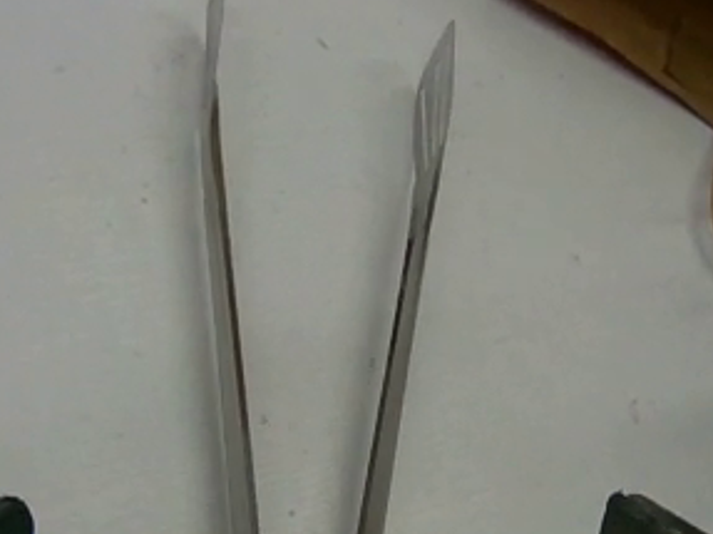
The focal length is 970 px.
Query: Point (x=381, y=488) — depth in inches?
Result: 11.9 inches
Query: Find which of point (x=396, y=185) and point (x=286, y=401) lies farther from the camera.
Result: point (x=396, y=185)
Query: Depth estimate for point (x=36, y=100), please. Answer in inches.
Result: 13.3 inches
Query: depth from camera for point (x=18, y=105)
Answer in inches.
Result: 13.2 inches
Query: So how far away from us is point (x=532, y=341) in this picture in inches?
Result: 13.8 inches
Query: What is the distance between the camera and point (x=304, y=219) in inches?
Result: 13.7 inches
